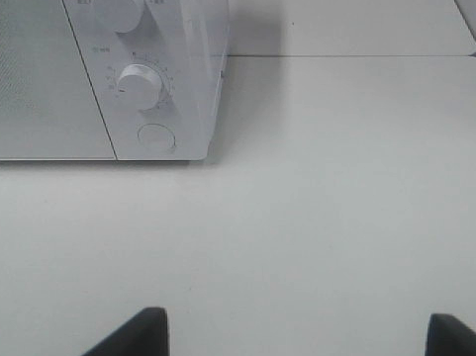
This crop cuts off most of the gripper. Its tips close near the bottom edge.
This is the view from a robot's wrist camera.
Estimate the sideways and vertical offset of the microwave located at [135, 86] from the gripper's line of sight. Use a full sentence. The gripper is lined up with the microwave located at [135, 86] once it moves 139 millimeters left and 23 millimeters up.
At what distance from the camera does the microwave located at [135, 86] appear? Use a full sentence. As far as I can tell, the microwave located at [135, 86] is 435 millimeters from the camera.
